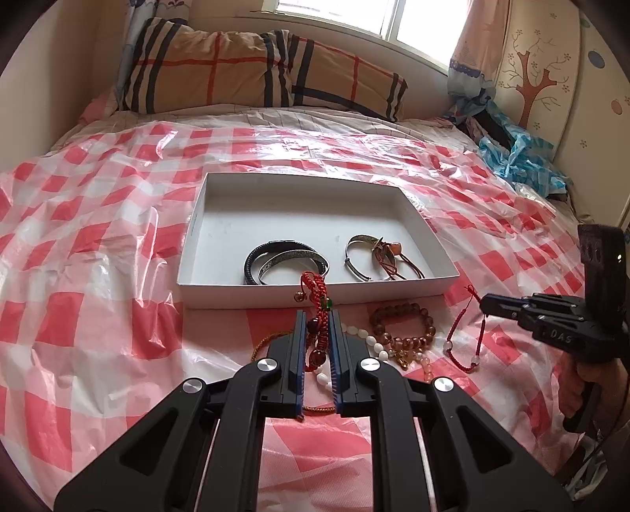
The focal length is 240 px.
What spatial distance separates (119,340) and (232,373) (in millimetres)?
105

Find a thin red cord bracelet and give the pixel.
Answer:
(471,342)

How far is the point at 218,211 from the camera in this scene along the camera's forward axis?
0.29 meters

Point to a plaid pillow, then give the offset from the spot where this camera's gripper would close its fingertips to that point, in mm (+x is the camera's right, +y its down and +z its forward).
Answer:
[255, 75], offset (-200, -670, 529)

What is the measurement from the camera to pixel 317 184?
339 mm

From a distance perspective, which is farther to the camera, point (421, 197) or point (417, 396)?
point (421, 197)

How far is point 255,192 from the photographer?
1.053 ft

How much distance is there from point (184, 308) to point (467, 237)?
1.302 ft

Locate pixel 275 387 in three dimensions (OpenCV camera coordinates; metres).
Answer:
(-0.013, 0.044, 0.073)

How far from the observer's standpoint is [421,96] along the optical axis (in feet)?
3.37

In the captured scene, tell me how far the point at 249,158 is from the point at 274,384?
0.46m

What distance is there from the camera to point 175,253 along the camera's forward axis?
0.754 feet

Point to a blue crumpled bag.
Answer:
(520, 154)

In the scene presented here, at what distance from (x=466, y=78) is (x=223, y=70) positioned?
4.095 ft

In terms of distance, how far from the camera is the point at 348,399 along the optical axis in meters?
0.07

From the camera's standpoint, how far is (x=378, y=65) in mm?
869

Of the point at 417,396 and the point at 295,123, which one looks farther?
the point at 295,123

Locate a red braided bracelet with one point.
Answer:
[315,288]

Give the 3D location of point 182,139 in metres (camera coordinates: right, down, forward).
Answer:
(-0.323, -0.289, 0.487)

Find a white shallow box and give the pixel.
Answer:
[197, 221]

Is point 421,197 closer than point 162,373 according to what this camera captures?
No

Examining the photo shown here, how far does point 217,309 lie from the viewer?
19.6 cm
